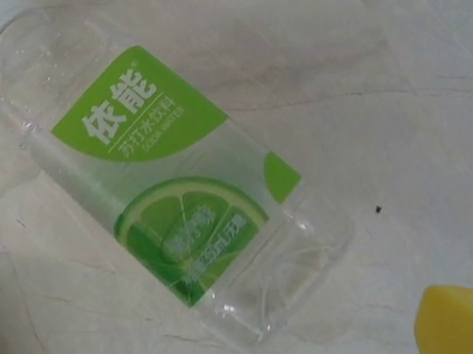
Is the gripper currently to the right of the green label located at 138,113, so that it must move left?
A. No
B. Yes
B. Yes
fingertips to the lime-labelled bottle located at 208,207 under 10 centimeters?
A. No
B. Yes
B. Yes
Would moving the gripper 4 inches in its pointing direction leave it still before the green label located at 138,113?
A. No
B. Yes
A. No
